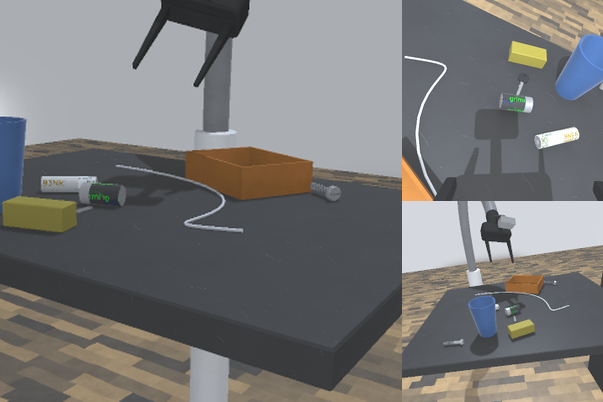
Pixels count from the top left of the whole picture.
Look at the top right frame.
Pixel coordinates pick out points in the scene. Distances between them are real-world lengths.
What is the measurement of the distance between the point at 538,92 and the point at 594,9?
2194 mm

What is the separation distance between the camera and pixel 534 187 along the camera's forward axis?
25.9 cm

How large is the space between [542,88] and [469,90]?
0.436 ft

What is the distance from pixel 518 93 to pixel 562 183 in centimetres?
15.6

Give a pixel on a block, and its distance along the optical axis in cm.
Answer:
[527,55], 34.2 cm

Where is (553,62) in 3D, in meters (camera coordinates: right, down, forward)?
(0.108, -0.079, 0.387)

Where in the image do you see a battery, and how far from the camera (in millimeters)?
[515, 103], 290 millimeters

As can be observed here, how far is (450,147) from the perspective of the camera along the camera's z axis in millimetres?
261

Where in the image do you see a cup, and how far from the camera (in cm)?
(584, 71), 27.1 cm

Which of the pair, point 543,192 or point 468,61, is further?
point 468,61

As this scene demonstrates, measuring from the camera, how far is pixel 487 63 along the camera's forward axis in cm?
34.7

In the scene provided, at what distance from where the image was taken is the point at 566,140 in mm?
287

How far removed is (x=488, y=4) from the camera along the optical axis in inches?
65.03

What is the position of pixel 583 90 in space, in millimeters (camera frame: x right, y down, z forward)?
(137, -16, 309)

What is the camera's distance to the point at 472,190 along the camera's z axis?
0.792ft

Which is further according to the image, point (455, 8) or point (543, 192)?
point (455, 8)

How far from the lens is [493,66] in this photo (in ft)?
1.136

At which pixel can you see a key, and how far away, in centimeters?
(522, 81), 34.0 centimeters

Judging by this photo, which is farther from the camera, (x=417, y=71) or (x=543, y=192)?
(x=417, y=71)

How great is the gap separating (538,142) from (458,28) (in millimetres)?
265

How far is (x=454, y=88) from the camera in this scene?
30.7cm
